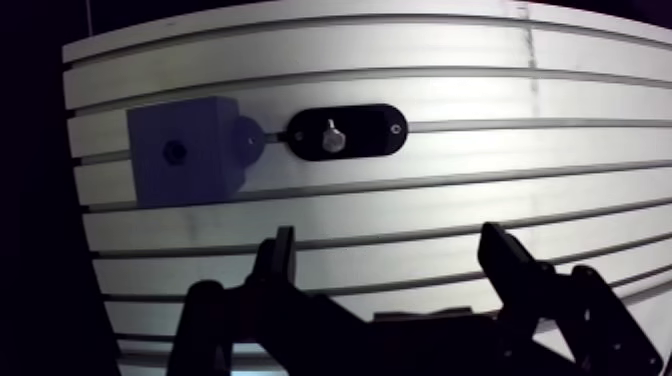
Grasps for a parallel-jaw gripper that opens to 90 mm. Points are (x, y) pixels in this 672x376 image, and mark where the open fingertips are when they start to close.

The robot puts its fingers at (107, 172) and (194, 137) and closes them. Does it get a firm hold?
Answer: No

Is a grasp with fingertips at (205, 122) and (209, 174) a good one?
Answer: No

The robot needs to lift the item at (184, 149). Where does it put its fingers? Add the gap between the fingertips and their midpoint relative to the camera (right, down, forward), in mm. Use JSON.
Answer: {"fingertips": [[194, 93], [206, 204]], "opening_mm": 90, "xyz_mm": [-96, -34, 294]}

